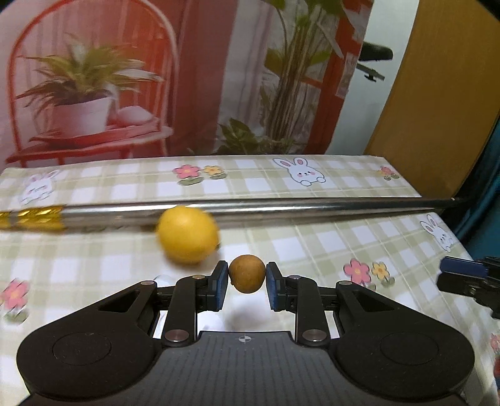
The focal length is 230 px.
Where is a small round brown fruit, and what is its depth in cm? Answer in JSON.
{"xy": [247, 269], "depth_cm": 14.0}
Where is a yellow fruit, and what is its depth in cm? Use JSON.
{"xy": [188, 231], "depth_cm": 20.5}
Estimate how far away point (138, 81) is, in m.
0.40
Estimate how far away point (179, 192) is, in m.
0.31
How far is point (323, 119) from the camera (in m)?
0.63
